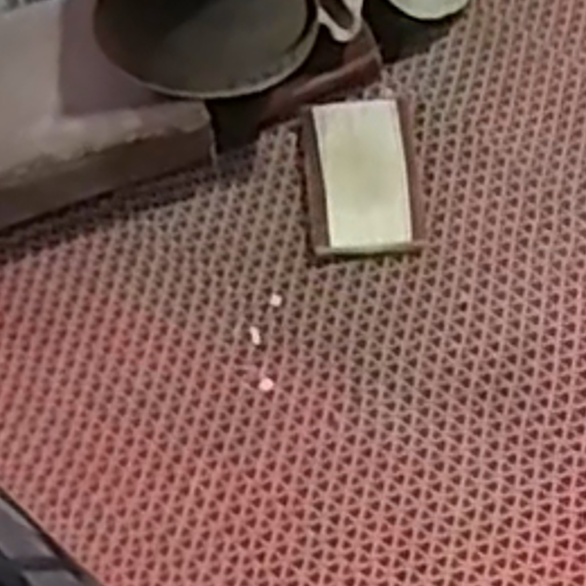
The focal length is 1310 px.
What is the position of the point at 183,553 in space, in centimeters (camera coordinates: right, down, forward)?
(-3.2, 7.8, 39.5)

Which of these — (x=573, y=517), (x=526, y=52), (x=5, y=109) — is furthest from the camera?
(x=526, y=52)

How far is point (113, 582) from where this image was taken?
0.393 m

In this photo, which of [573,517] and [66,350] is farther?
[66,350]

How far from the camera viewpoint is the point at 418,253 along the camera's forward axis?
1.454 feet

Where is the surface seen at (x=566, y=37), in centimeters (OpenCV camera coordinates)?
(10.3, -9.7, 48.8)

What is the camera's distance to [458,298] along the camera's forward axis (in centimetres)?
43.4

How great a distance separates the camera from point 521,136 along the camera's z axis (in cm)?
46.7

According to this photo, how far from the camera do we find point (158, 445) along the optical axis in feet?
1.360

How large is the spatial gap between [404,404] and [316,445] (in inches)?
1.21

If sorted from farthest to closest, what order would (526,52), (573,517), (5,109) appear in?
(526,52) > (5,109) > (573,517)

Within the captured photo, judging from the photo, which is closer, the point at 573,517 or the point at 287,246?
the point at 573,517

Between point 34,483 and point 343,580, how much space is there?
0.331 feet

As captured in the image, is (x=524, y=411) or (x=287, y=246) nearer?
(x=524, y=411)

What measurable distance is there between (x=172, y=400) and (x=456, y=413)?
0.091 m

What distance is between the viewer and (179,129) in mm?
435

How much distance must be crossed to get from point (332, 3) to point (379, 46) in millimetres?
29

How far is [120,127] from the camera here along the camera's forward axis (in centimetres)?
43.1

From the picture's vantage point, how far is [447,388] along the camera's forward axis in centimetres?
41.6

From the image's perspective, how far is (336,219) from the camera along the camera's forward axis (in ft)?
1.459

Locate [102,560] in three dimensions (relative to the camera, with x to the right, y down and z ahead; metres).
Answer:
(-0.057, 0.080, 0.397)

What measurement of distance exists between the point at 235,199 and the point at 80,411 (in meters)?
0.093

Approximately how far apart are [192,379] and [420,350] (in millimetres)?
74
